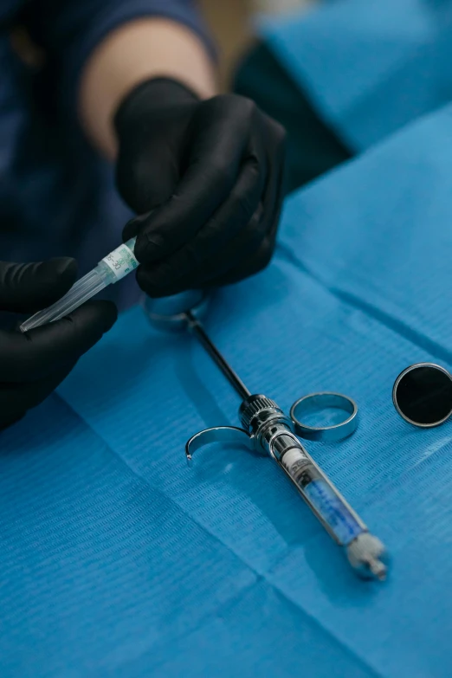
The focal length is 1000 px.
closer one (the metal ring at column 320, row 403, the blue printed label on cartridge at column 332, row 511): the blue printed label on cartridge
the metal ring at column 320, row 403 physical width: 31 millimeters
estimated width of the metal instrument at column 285, row 455: 76 millimeters
estimated width of the black nitrile glove at column 198, row 185: 107 millimeters
the metal instrument at column 285, row 455 distance from lens: 439 millimeters
